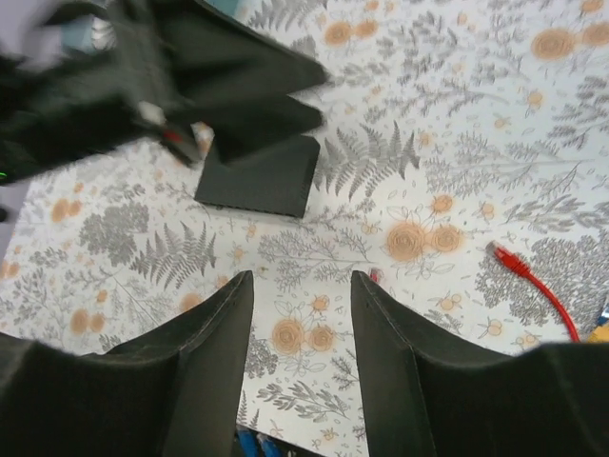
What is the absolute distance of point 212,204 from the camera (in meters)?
0.523

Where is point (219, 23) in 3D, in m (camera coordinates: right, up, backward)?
(-0.043, 0.106, -0.188)

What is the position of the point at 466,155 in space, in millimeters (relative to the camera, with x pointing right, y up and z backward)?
(176, 84, -404)

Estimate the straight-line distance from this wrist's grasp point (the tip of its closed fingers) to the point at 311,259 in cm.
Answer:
29.5

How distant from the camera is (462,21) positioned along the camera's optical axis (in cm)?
44.6

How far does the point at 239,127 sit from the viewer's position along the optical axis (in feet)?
0.831

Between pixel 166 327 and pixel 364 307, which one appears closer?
pixel 166 327

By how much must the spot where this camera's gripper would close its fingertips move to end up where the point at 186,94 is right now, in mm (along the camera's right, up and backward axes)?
(-57, 87, -33)

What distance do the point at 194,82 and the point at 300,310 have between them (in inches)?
11.91

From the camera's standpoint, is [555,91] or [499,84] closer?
[555,91]

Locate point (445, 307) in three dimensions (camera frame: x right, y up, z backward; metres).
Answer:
(0.141, -0.074, -0.373)

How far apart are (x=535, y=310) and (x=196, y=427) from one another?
0.358 meters

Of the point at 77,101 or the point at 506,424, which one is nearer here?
the point at 506,424

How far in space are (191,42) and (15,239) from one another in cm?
71.0

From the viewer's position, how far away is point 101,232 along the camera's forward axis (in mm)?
603

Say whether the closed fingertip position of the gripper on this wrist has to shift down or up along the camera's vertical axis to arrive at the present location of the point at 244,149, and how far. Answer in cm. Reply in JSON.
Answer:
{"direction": "up", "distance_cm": 7.6}

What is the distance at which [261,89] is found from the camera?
185 mm

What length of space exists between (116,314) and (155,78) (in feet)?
1.539

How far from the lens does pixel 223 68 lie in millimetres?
185

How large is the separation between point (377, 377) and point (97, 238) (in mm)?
619

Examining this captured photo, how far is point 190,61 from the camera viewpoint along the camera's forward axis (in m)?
0.181

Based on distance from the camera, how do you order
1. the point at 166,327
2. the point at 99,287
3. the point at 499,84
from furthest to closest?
the point at 99,287 > the point at 499,84 > the point at 166,327

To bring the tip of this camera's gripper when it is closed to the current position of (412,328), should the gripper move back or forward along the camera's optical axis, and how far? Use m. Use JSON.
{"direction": "back", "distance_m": 0.061}

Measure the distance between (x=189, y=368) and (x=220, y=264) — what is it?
1.424 feet

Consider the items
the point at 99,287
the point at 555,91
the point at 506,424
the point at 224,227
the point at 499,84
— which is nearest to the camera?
the point at 506,424

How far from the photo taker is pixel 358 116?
46.9 centimetres

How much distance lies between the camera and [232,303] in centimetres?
10.9
